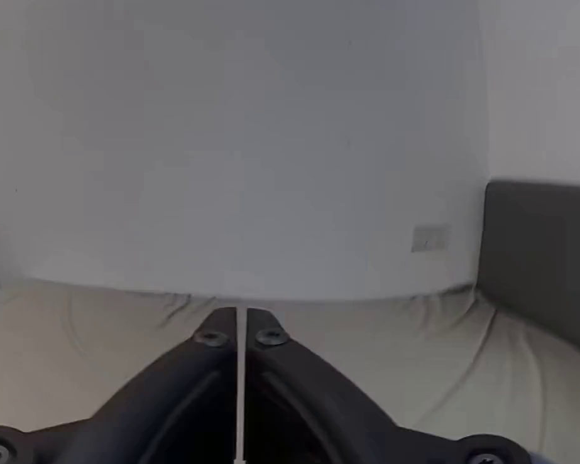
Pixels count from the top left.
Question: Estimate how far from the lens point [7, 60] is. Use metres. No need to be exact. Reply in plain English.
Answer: Relative to the camera, point [7, 60] sits at a depth of 1.08 m.

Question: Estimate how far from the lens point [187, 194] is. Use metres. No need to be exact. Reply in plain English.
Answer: Relative to the camera, point [187, 194] sits at a depth of 1.30 m.

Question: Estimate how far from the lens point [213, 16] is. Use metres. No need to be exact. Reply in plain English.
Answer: Relative to the camera, point [213, 16] sits at a depth of 1.18 m.

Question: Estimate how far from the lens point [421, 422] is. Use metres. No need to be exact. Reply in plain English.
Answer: Relative to the camera, point [421, 422] sits at a depth of 0.72 m.

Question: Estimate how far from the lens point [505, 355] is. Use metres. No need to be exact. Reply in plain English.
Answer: Relative to the camera, point [505, 355] sits at a depth of 0.95 m.

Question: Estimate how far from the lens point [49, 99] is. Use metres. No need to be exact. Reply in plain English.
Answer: Relative to the camera, point [49, 99] sits at a depth of 1.15 m.

